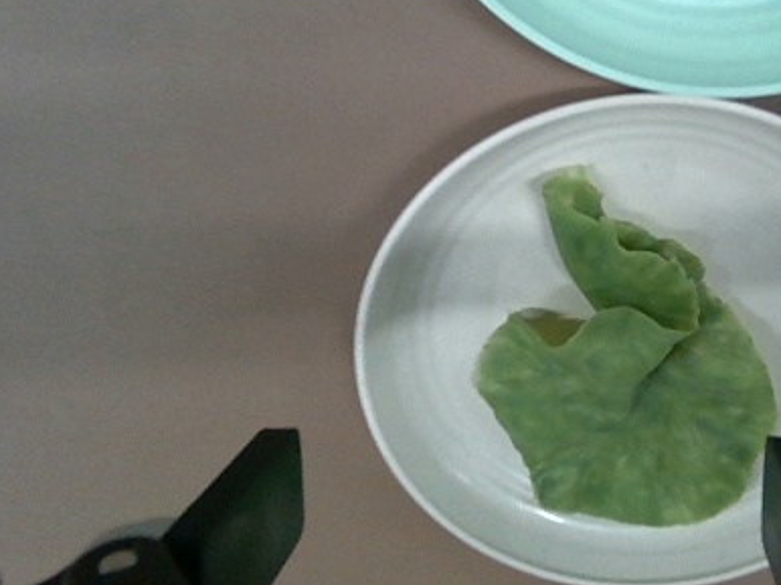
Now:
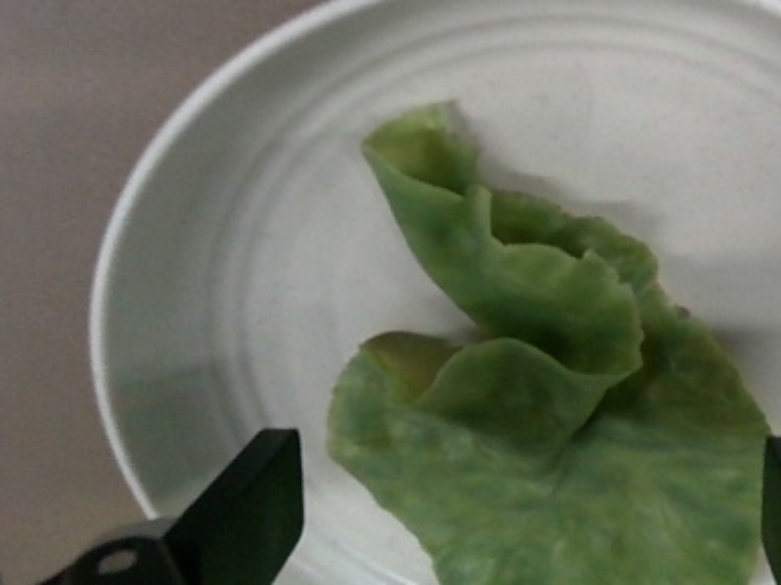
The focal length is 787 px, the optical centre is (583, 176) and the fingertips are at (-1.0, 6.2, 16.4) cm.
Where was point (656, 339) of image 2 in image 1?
[703, 315]
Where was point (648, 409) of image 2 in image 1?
[692, 361]
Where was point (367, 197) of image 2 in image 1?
[527, 219]
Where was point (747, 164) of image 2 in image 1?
[763, 212]
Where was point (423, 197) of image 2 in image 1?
[576, 221]
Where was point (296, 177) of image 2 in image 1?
[486, 205]
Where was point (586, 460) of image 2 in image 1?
[648, 397]
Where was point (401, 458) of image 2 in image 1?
[526, 393]
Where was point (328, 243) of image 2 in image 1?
[497, 248]
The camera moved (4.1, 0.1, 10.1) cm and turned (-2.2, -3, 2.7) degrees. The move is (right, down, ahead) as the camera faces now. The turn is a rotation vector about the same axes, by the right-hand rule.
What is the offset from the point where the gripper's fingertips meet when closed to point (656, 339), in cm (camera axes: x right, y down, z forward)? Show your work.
Match in image 1: (703, 315)
Lens distortion: small
Without the rotation = (703, 315) rotated by (2.2, 3, -2.7) degrees = (750, 278)
Shift in x = 750 − 656 = 94 px
Pixels from centre = 750 − 583 = 167 px
Depth = (focal length × move right − pixels from centre × move ahead) ÷ shift = (787 × 4.1 − 167 × 10.1) ÷ 94 = (3226.7 − 1686.7) ÷ 94 = 1540 ÷ 94 = 16.4 cm
Right of the camera = (x − centre x) × depth ÷ focal length = (656 − 583) × 16.4 ÷ 787 = 1.5 cm
Down from the camera = (y − centre y) × depth ÷ focal length = (339 − 176) × 16.4 ÷ 787 = 3.4 cm
From the fingertips = (right, down, depth) − fingertips = (1.5, 3.4, 16.4) − (-1.0, 6.2, 16.4) = (2.5, -2.8, 0.0) cm
Between the fingers? no
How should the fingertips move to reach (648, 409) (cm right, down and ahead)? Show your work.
Match in image 1: (692, 361)
Lens distortion: small
Without the rotation = (692, 361) rotated by (2.2, 3, -2.7) degrees = (741, 325)
Shift in x = 741 − 648 = 93 px
Pixels from centre = 741 − 583 = 158 px
Depth = (focal length × move right − pixels from centre × move ahead) ÷ shift = (787 × 4.1 − 158 × 10.1) ÷ 93 = (3226.7 − 1595.8) ÷ 93 = 1630.9 ÷ 93 = 17.5 cm
Right of the camera = (x − centre x) × depth ÷ focal length = (648 − 583) × 17.5 ÷ 787 = 1.4 cm
Down from the camera = (y − centre y) × depth ÷ focal length = (409 − 176) × 17.5 ÷ 787 = 5.2 cm
From the fingertips = (right, down, depth) − fingertips = (1.4, 5.2, 17.5) − (-1.0, 6.2, 16.4) = (2.4, -1.0, 1.1) cm
Between the fingers? maybe
